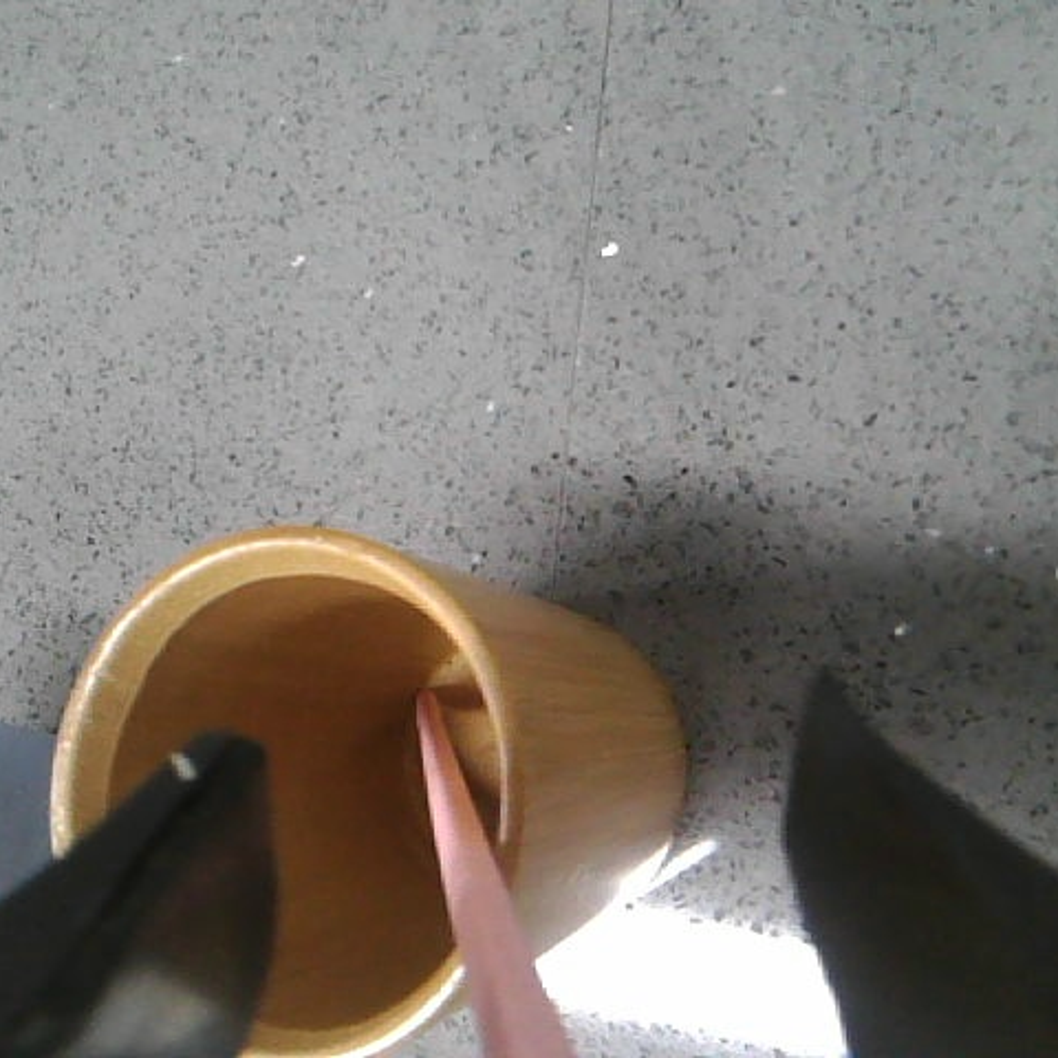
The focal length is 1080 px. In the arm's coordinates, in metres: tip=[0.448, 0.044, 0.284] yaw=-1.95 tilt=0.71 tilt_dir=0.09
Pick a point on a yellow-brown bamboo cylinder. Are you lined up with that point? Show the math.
Yellow-brown bamboo cylinder: pixel (563, 726)
Spot straight below the gripper: (769, 792)
Error right in the image ~ -0.015 m
Error up in the image ~ 0.011 m
Image right, in the arm's axes = (cos(yaw), sin(yaw)) = (cos(-1.95), sin(-1.95)) = (-0.370, -0.929)
Image up, in the arm's axes = (-sin(yaw), cos(yaw)) = (0.929, -0.370)
Move = error right * image right + error up * image up = -0.015 * (-0.370, -0.929) + 0.011 * (0.929, -0.370) = (0.016, 0.010) m
Target = tip + move = (0.448, 0.044) + (0.016, 0.010) = (0.464, 0.054) m
Distance to move = sqrt(0.016**2 + 0.010**2) = 0.019 m
Lined up (within 0.02 m)? 0.019 < 0.02, so yes
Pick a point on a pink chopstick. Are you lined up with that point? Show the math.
Pink chopstick: pixel (468, 871)
Spot straight below the gripper: (769, 792)
Error right in the image ~ -0.016 m
Error up in the image ~ -0.009 m
Image right, in the arm's axes = (cos(yaw), sin(yaw)) = (cos(-1.95), sin(-1.95)) = (-0.370, -0.929)
Image up, in the arm's axes = (-sin(yaw), cos(yaw)) = (0.929, -0.370)
Move = error right * image right + error up * image up = -0.016 * (-0.370, -0.929) + (-0.009) * (0.929, -0.370) = (-0.002, 0.018) m
Target = tip + move = (0.448, 0.044) + (-0.002, 0.018) = (0.446, 0.062) m
Distance to move = sqrt((-0.002)**2 + 0.018**2) = 0.018 m
Lined up (within 0.02 m)? 0.018 < 0.02, so yes
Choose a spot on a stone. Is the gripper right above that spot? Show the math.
Stone: pixel (587, 331)
Spot straight below the gripper: (769, 792)
Error right in the image ~ -0.039 m
Error up in the image ~ 0.125 m
Image right, in the arm's axes = (cos(yaw), sin(yaw)) = (cos(-1.95), sin(-1.95)) = (-0.370, -0.929)
Image up, in the arm's axes = (-sin(yaw), cos(yaw)) = (0.929, -0.370)
Move = error right * image right + error up * image up = -0.039 * (-0.370, -0.929) + 0.125 * (0.929, -0.370) = (0.131, -0.010) m
Target = tip + move = (0.448, 0.044) + (0.131, -0.010) = (0.579, 0.034) m
Distance to move = sqrt(0.131**2 + (-0.010)**2) = 0.131 m
Lined up (within 0.02 m)? 0.131 >= 0.02, so no
